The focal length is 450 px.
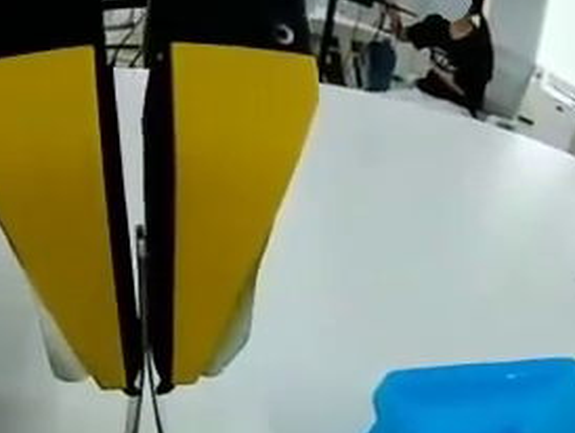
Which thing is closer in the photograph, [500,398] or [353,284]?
[500,398]

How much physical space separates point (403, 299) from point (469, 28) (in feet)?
6.510

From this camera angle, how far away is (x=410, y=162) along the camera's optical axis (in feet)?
1.537

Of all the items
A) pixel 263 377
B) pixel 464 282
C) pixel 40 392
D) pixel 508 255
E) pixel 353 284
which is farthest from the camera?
pixel 508 255

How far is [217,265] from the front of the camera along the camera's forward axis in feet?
0.186

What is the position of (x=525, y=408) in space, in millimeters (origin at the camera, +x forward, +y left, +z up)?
(174, -118, -78)

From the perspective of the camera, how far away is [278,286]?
244mm

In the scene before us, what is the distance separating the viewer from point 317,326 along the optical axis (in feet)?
0.735

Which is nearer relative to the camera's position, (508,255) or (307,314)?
(307,314)

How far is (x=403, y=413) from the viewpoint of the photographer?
0.124 m

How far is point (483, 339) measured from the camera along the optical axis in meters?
0.250

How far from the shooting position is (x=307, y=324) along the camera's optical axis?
22.3 centimetres

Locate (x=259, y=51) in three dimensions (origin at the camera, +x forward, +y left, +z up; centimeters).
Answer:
(5.9, 0.3, 2.3)

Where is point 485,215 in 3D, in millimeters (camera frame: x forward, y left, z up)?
(409, -197, 10)

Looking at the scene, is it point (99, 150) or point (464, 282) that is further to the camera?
point (464, 282)

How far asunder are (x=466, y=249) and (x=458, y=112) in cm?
177.4

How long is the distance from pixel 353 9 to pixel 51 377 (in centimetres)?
220.3

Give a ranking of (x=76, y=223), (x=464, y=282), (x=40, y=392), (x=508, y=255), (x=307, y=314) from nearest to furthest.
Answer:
(x=76, y=223) < (x=40, y=392) < (x=307, y=314) < (x=464, y=282) < (x=508, y=255)

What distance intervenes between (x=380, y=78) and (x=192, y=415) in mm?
2620

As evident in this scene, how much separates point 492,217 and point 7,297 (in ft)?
1.351

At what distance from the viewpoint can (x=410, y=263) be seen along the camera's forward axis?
0.975 ft

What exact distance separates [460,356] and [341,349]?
3.01 inches

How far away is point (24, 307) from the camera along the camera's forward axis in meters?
0.188
